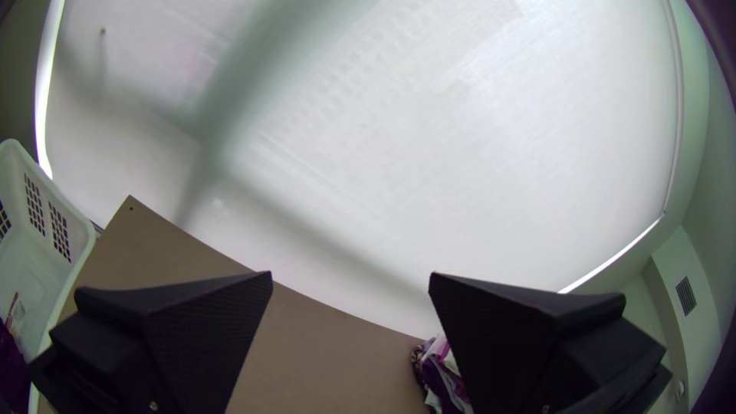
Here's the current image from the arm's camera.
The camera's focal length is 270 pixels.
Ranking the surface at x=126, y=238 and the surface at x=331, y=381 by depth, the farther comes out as the surface at x=331, y=381.
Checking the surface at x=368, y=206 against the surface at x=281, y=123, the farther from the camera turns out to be the surface at x=368, y=206.
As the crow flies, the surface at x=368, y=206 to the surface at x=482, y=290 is 46.3 centimetres.
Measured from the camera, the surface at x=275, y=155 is 44.3 centimetres away.
